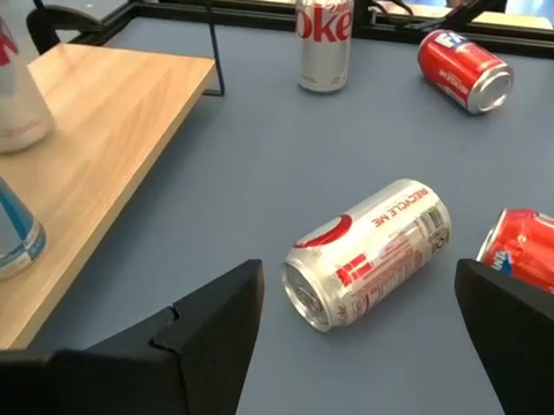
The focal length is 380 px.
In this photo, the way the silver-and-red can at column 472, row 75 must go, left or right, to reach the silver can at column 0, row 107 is left.
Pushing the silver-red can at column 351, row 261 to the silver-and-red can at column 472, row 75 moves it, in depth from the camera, farther
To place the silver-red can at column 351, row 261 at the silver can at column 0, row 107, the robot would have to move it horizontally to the left in the image.
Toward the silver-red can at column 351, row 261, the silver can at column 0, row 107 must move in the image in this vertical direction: down.
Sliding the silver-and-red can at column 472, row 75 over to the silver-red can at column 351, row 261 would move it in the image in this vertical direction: down.
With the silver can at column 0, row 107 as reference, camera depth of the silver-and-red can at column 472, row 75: farther.
